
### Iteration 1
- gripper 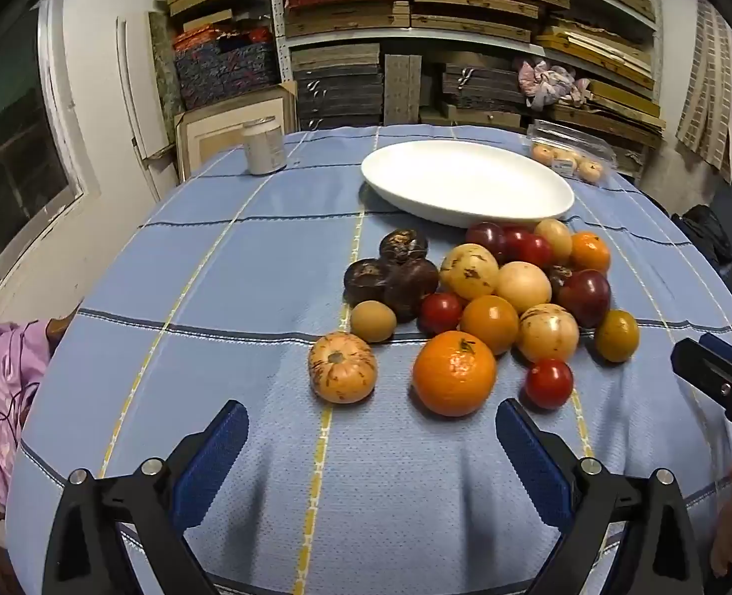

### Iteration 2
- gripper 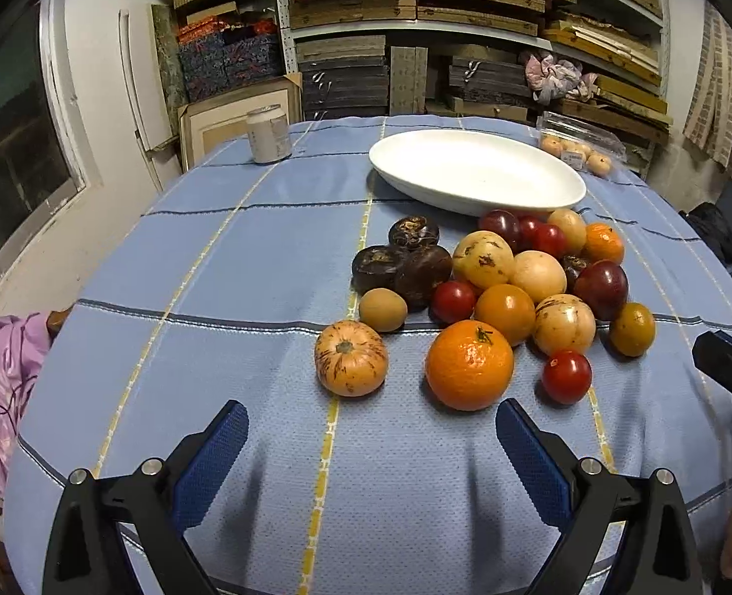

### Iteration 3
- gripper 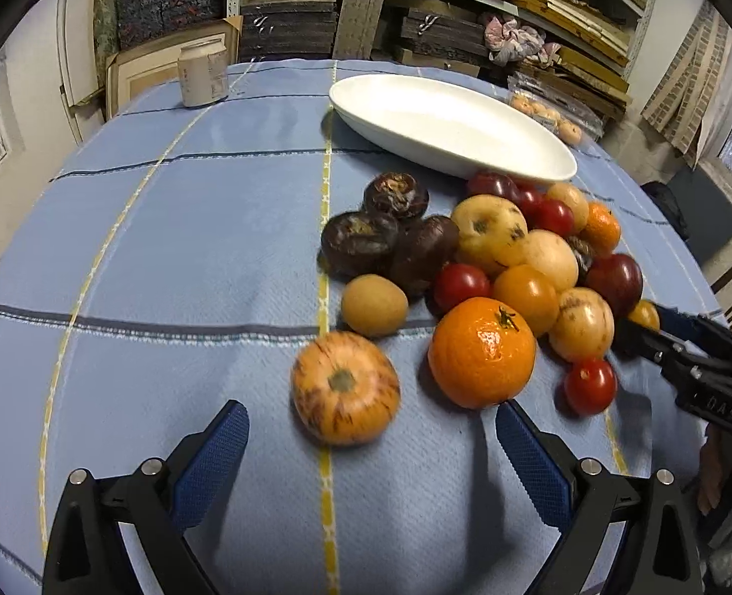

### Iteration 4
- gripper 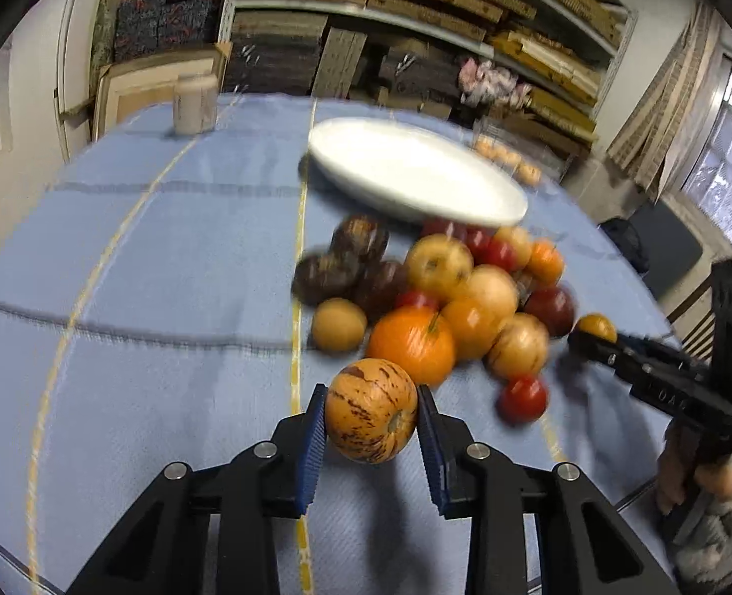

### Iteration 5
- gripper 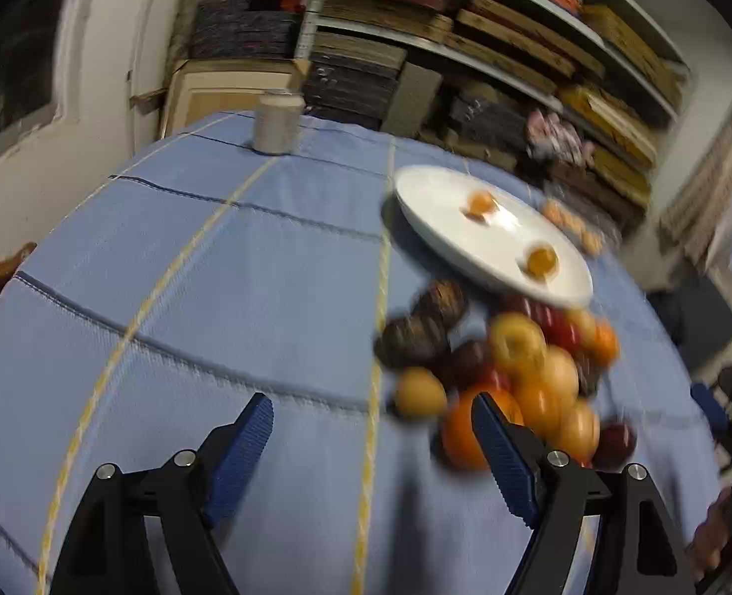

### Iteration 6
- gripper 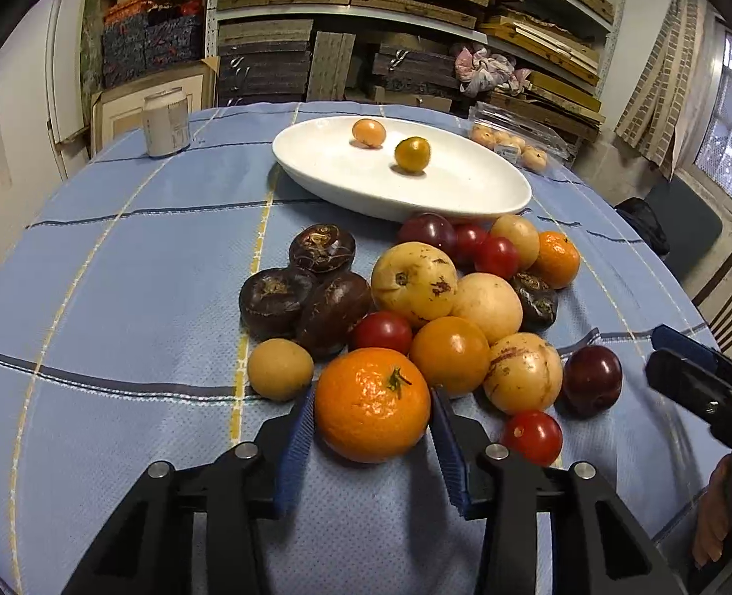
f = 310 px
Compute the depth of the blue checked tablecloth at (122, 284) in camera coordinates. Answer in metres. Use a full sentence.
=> The estimated depth of the blue checked tablecloth at (122, 284) from the camera is 0.164 meters.
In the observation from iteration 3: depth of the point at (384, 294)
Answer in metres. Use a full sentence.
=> From the lens, the point at (384, 294) is about 0.128 meters away.
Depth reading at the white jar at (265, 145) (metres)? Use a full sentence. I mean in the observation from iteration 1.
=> Seen from the camera, the white jar at (265, 145) lies at a depth of 0.415 meters.
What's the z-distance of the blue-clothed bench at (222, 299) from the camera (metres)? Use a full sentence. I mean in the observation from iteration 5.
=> The camera is separated from the blue-clothed bench at (222, 299) by 0.190 meters.
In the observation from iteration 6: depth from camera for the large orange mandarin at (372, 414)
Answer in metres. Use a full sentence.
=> From where the picture was taken, the large orange mandarin at (372, 414) is about 0.096 meters away.
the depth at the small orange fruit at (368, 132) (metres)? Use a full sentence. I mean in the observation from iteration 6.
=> In camera coordinates, the small orange fruit at (368, 132) has a depth of 0.325 meters.
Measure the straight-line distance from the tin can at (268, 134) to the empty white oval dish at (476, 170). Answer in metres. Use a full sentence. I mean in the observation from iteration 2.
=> The tin can at (268, 134) and the empty white oval dish at (476, 170) sit about 0.305 meters from each other.
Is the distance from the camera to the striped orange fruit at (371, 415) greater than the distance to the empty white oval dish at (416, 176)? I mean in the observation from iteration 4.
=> No.
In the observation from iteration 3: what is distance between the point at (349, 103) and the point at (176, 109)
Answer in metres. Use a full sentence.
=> The real-world distance between the point at (349, 103) and the point at (176, 109) is approximately 0.245 meters.
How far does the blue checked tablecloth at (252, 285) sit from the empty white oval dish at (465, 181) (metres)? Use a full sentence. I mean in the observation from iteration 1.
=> The empty white oval dish at (465, 181) and the blue checked tablecloth at (252, 285) are 0.295 meters apart.
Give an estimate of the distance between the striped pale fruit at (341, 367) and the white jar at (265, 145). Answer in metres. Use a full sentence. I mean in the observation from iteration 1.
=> Between the striped pale fruit at (341, 367) and the white jar at (265, 145), the distance is 0.402 meters.
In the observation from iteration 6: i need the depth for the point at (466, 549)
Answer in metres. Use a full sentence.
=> Looking through the camera, the point at (466, 549) is about 0.092 meters away.
